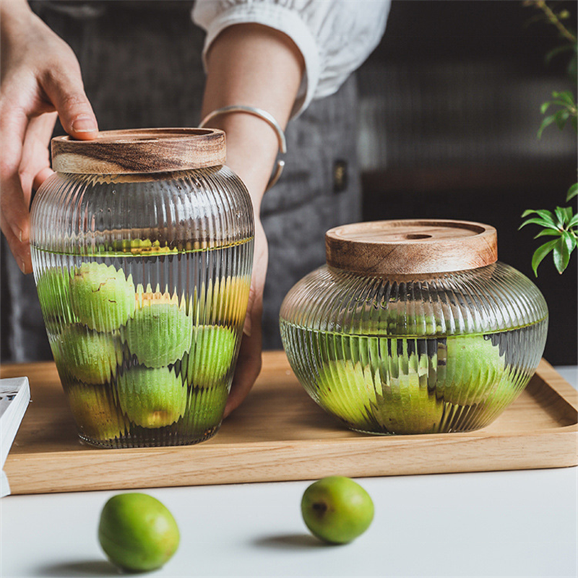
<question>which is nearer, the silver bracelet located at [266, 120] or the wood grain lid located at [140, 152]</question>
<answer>Looks like the wood grain lid.</answer>
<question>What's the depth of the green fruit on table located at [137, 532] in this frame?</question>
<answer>About 54.5 centimeters.</answer>
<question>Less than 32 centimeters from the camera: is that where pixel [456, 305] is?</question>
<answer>No.</answer>
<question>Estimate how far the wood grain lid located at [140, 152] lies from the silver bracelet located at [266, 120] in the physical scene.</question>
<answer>19.9 centimeters</answer>
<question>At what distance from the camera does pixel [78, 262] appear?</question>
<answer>That's 62.5 centimeters.</answer>
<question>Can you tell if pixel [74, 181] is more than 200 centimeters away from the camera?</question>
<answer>No.</answer>
